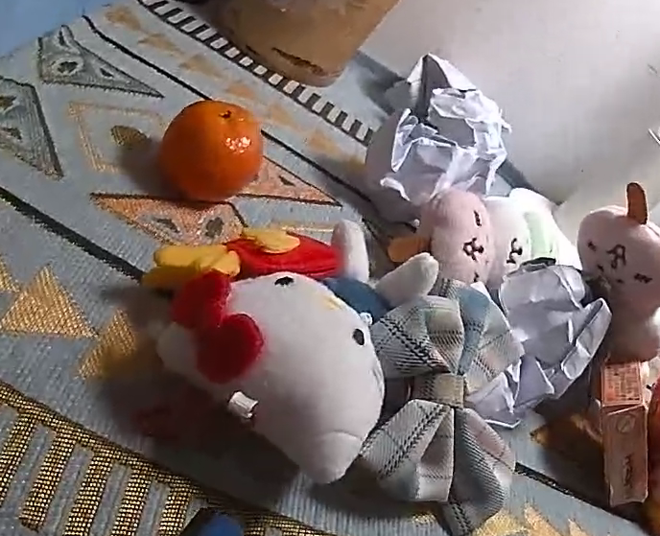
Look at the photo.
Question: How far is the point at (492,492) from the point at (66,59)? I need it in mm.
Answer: 245

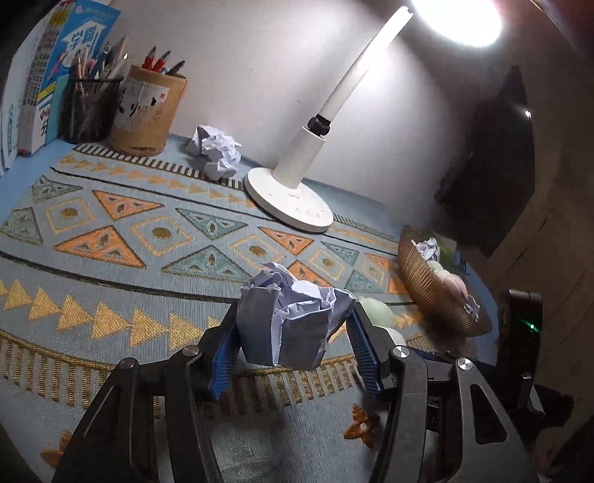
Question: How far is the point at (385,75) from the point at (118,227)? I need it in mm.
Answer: 501

